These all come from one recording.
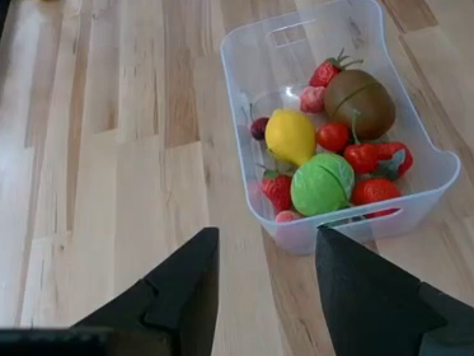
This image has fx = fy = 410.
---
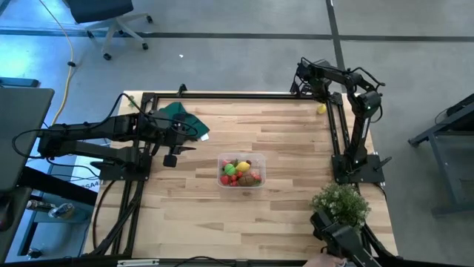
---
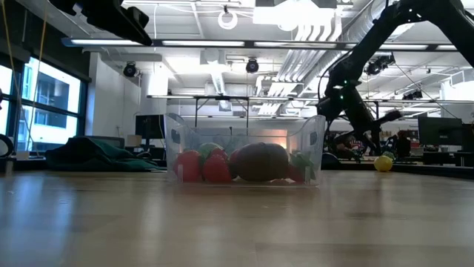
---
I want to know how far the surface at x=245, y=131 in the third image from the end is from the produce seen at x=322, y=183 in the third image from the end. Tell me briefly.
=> That's roughly 11.6 cm.
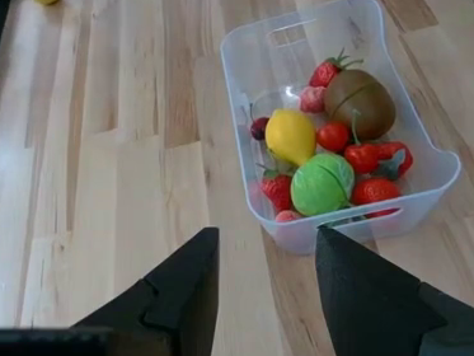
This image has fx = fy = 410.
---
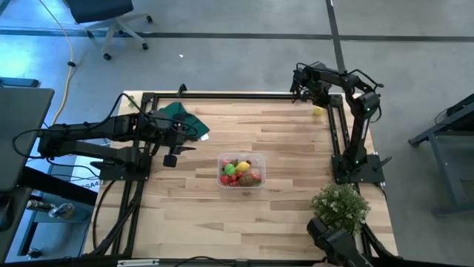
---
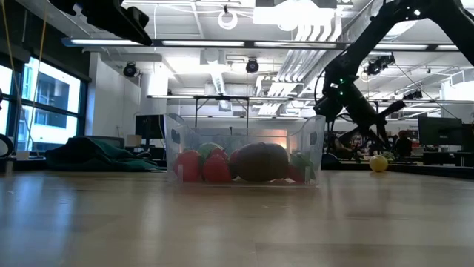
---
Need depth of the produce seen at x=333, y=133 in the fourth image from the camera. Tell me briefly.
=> Its depth is about 33.4 cm.
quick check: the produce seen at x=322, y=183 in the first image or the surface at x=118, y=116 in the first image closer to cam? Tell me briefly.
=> the produce seen at x=322, y=183 in the first image
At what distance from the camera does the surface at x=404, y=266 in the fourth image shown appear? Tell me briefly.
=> It's about 30.7 cm away.
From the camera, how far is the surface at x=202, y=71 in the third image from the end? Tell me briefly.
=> Around 45.5 cm.
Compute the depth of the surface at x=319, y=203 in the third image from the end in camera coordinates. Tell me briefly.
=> The depth is 30.6 cm.
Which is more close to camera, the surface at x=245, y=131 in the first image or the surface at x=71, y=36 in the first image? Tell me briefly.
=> The surface at x=245, y=131 in the first image is closest.
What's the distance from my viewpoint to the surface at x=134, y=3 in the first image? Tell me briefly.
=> The camera is 54.6 cm from the surface at x=134, y=3 in the first image.
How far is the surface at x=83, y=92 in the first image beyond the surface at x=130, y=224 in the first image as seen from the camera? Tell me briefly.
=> Something like 10.2 cm.
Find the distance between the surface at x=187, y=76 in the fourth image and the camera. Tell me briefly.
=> I'd estimate 45.6 cm.
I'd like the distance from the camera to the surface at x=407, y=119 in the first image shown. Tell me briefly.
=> Roughly 36.8 cm from the viewpoint.
